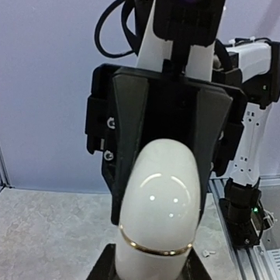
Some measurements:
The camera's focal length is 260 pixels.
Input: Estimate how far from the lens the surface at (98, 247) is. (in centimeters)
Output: approx. 60.7 centimeters
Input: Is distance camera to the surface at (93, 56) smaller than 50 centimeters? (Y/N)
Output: N
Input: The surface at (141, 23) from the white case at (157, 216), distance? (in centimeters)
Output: approx. 18.5 centimeters
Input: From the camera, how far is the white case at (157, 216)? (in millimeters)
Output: approx. 68 millimeters
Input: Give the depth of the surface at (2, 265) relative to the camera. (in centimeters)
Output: approx. 52.9 centimeters
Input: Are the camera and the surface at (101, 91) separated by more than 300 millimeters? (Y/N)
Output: N
